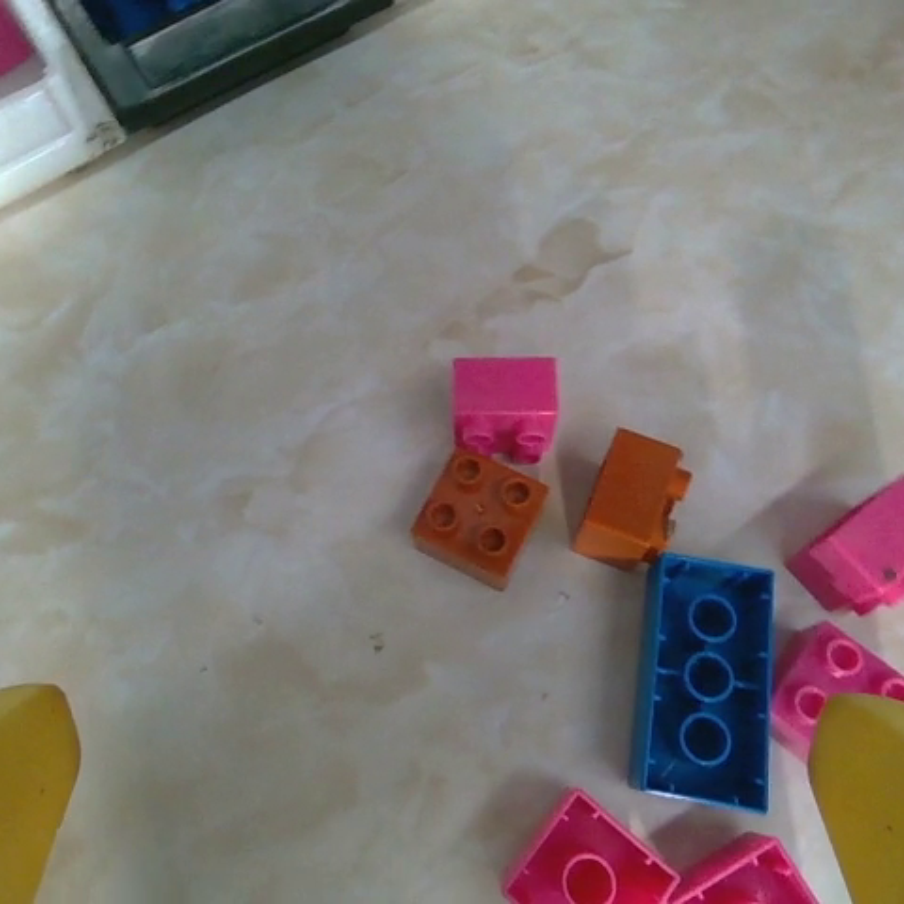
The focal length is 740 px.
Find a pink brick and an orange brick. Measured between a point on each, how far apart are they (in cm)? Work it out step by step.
Pink brick: at (505, 396), depth ~ 22.1 cm
Orange brick: at (475, 522), depth ~ 22.0 cm
Offset across the image ~ 3.8 cm
Depth offset = 22.1 - 22.0 = 0.1 cm
Distance = sqrt(offset across the image**2 + depth offset**2) = sqrt(3.8**2 + 0.1**2) = 3.8 cm
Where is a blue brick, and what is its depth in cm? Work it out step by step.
Pixel: (701, 729)
Edge pixels: (698, 799), (715, 562)
Apparent size = sqrt((715 - 698)**2 + (799 - 562)**2) = 238 px
Physical size ~ 6.3 cm
Distance = focal length * physical size / apparent size = 740 * 6.3 / 238 = 19.6 cm
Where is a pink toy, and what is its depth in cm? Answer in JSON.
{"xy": [859, 565], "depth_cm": 19.8}
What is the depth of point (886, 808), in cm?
8.0
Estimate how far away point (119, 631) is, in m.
0.23
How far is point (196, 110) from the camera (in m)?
0.31
